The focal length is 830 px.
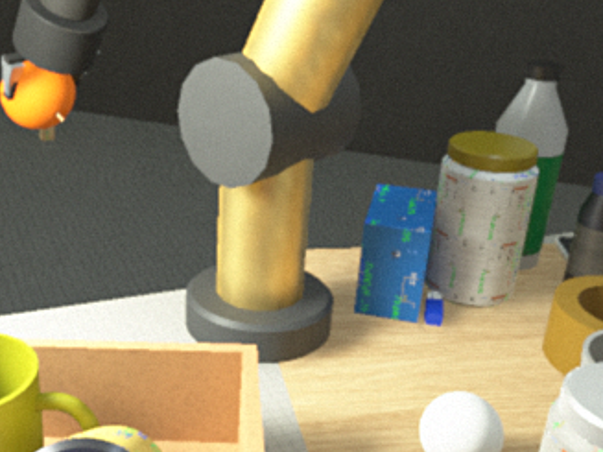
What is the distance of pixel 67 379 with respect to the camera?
1.699 ft

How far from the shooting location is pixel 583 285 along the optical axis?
0.71 m

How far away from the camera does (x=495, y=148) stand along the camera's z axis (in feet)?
2.37

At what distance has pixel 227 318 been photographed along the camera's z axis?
63.7cm

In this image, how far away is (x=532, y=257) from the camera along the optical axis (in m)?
0.84

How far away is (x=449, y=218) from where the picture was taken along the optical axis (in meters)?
0.74

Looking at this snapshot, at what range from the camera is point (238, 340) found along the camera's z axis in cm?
63.4
